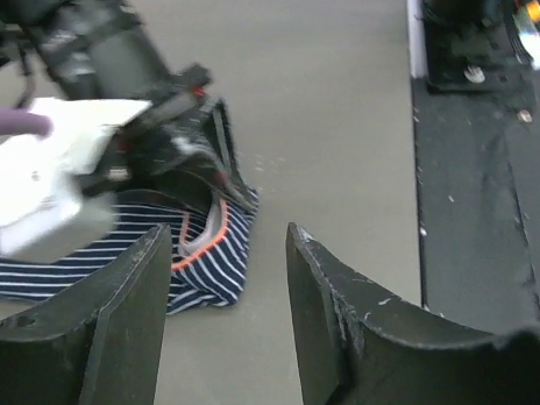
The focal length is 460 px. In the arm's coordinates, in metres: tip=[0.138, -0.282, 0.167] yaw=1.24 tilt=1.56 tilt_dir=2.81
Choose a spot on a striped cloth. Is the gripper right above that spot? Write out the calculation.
Striped cloth: at (211, 242)
Where the gripper would land: (274, 374)
Gap right in the picture: about -0.030 m
Gap up in the picture: about 0.066 m
Picture right, in the arm's axes = (cos(yaw), sin(yaw)) = (cos(1.24), sin(1.24)) = (0.325, 0.946)
Picture up, in the arm's axes = (-sin(yaw), cos(yaw)) = (-0.946, 0.325)
Move = gap right * picture right + gap up * picture up = -0.030 * (0.325, 0.946) + 0.066 * (-0.946, 0.325) = (-0.072, -0.007) m
Goal = tip + move = (0.138, -0.282) + (-0.072, -0.007) = (0.066, -0.289) m
Distance to move = sqrt((-0.072)^2 + (-0.007)^2) = 0.072 m
Lined up (within 0.02 m)? 0.072 >= 0.02, so no
